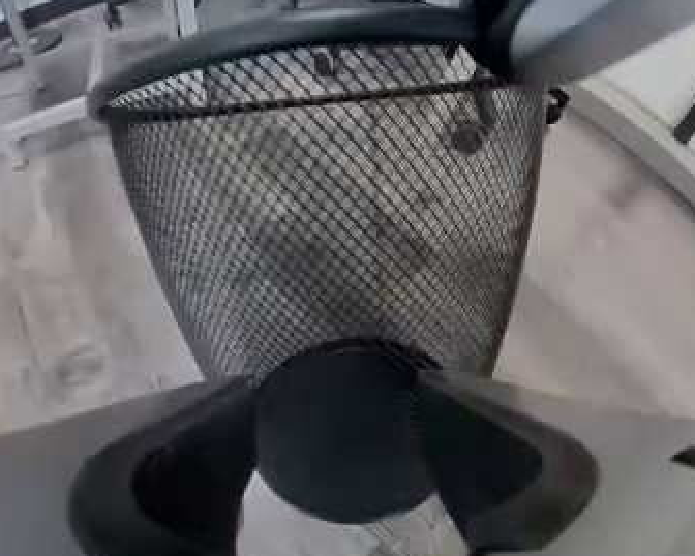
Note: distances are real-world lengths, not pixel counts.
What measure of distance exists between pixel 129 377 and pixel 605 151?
1182 millimetres

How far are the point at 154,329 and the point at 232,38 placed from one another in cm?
36.7

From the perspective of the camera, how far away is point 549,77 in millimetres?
58

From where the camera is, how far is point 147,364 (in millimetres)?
318

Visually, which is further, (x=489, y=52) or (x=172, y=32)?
(x=172, y=32)

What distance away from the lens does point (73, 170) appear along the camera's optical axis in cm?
41.3

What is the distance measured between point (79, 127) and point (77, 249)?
0.324 metres

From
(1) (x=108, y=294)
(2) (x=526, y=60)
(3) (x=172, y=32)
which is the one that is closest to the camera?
(2) (x=526, y=60)

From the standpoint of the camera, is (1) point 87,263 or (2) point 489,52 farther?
(1) point 87,263

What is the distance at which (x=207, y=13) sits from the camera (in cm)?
79.9

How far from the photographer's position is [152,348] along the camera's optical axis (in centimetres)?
32.7

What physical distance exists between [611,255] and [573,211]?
0.116 meters

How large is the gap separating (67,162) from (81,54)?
1.199 feet

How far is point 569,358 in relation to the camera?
0.404 m

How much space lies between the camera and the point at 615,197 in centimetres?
61.5

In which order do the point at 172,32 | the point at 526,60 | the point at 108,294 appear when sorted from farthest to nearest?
the point at 172,32 → the point at 108,294 → the point at 526,60

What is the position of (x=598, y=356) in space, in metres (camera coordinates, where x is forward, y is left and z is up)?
(0.410, -0.381, -0.133)

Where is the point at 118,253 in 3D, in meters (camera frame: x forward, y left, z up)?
(0.369, 0.312, 0.024)

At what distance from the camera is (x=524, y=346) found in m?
0.405

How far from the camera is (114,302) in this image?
33.9 cm

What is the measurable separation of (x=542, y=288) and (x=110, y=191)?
70.6 cm

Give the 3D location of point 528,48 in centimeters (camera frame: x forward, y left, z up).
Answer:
(5.1, -4.0, 4.8)
